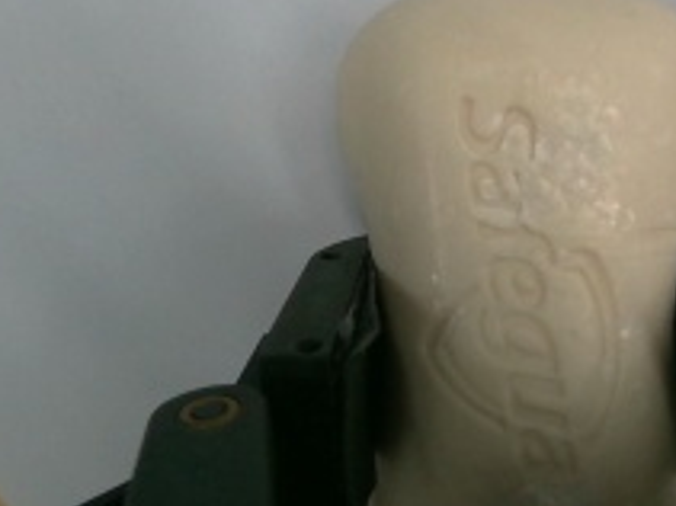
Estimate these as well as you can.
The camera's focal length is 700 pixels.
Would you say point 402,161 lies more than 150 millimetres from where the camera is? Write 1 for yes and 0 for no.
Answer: 0
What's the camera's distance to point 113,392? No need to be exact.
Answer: 135 millimetres
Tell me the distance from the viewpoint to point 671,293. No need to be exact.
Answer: 80 millimetres
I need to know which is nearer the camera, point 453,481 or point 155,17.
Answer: point 453,481
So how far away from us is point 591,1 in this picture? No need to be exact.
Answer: 82 millimetres
